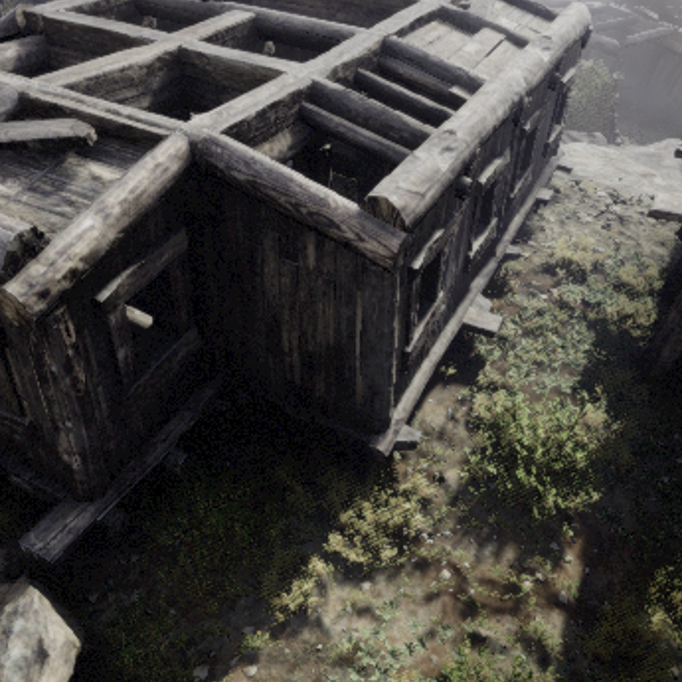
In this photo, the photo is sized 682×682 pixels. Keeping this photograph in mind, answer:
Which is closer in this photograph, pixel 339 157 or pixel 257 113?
pixel 257 113

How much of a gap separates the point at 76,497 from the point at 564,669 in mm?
5286

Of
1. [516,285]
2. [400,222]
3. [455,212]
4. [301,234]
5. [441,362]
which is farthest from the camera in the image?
[516,285]

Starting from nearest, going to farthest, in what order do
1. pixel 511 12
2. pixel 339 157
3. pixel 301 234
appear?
pixel 301 234 < pixel 511 12 < pixel 339 157

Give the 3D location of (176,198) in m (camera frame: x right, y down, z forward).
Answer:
(-1.70, -1.47, 6.59)

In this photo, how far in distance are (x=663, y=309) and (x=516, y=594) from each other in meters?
6.38

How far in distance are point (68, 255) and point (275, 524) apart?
137 inches

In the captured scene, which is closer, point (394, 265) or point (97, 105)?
point (394, 265)

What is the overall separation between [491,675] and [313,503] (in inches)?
102

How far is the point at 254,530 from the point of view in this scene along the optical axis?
691cm

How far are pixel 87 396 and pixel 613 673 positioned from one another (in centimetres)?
583

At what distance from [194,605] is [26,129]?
5246mm

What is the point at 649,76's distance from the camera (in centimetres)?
2951

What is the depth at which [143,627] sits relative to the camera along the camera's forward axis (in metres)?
6.31

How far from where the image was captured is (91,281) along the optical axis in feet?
19.1

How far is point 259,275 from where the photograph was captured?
7.11m

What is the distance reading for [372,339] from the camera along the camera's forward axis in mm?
6781

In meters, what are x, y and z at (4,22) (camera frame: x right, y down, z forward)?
(-5.17, -4.89, 9.89)

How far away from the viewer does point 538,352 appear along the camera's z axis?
32.2 feet

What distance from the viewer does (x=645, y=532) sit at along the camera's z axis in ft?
23.8

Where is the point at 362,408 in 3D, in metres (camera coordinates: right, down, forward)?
(0.25, 0.80, 7.45)

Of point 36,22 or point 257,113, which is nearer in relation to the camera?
point 257,113

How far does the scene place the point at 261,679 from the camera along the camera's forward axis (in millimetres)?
5984
